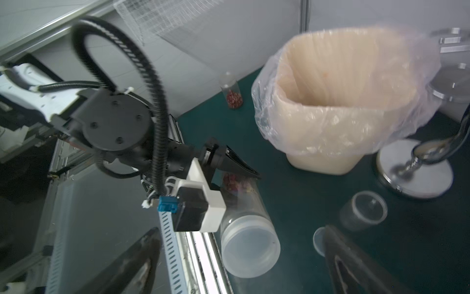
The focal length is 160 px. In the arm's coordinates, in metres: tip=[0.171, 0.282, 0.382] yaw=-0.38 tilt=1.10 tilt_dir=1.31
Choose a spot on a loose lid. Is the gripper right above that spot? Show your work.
Loose lid: pixel (318, 241)
Where the gripper would land: (259, 248)
Gap right in the image ≈ 0.100 m
Gap up in the image ≈ 0.037 m
Image right, in the arm's axes = (cos(yaw), sin(yaw)) = (cos(-0.38), sin(-0.38)) = (0.929, -0.371)
Image up, in the arm's axes = (-sin(yaw), cos(yaw)) = (0.371, 0.929)
Move = gap right * image right + gap up * image up = 0.100 * (0.929, -0.371) + 0.037 * (0.371, 0.929) = (0.107, -0.003) m
New position = tip + move = (0.171, 0.282) + (0.107, -0.003) = (0.278, 0.279) m
Length of the move = sqrt(0.107^2 + (-0.003)^2) = 0.107 m
Lined up (within 0.02 m)? 0.107 >= 0.02, so no
